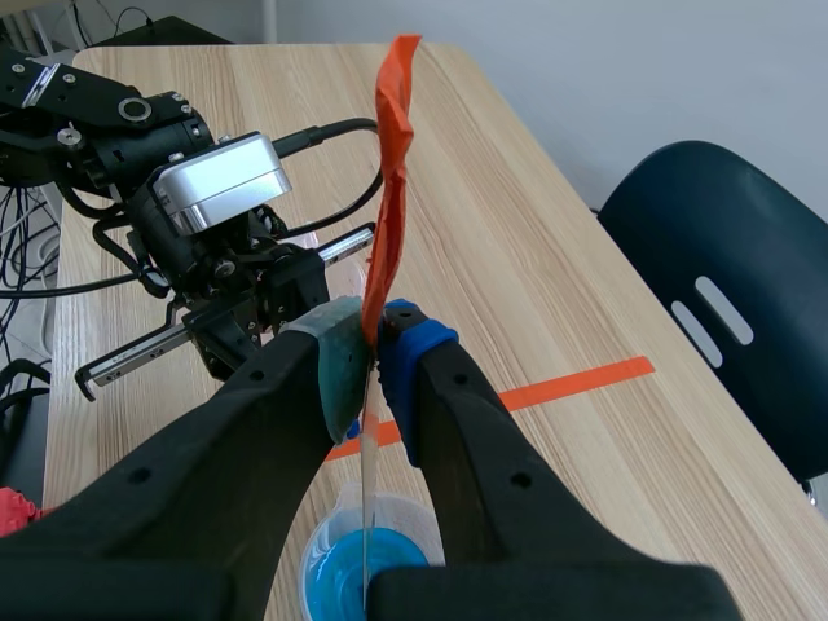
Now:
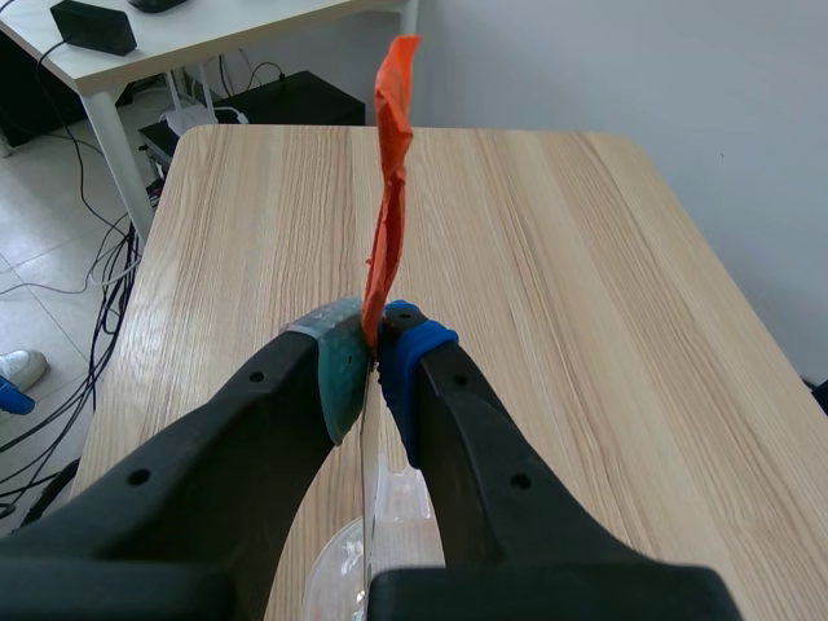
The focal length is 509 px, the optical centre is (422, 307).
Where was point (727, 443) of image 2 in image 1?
[524, 228]
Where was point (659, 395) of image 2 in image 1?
[479, 205]
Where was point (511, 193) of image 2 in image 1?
[367, 88]
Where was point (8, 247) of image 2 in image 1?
out of view
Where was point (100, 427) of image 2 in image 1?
[67, 258]
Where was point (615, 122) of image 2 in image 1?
[456, 43]
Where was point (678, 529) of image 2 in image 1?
[491, 274]
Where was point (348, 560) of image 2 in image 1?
hidden
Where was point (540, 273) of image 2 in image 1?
hidden
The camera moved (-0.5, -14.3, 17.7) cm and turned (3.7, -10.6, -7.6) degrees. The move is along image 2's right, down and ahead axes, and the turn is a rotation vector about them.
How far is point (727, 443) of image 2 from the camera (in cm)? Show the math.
Same point in image 1: (524, 228)
Lens distortion: small
With the camera's turn undone = (524, 228) rotated by (-3.7, 10.6, 7.6) degrees = (634, 279)
Parallax in y = 279 − 443 = -164 px
Pixels from centre = 279 − 307 = -28 px
Depth = (focal length × move down − pixels from centre × move ahead) / parallax = (509 × (-14.3) − (-28) × 17.7) / (-164) = (-7278.7 − (-495.6)) / (-164) = -6783.1 / (-164) = 41.4 cm
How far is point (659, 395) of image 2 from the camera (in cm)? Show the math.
Same point in image 1: (479, 205)
Lens distortion: small
With the camera's turn undone = (479, 205) rotated by (-3.7, 10.6, 7.6) degrees = (588, 250)
Parallax in y = 250 − 395 = -145 px
Pixels from centre = 250 − 307 = -57 px
Depth = (focal length × move down − pixels from centre × move ahead) / parallax = (509 × (-14.3) − (-57) × 17.7) / (-145) = (-7278.7 − (-1008.9)) / (-145) = -6269.8 / (-145) = 43.2 cm
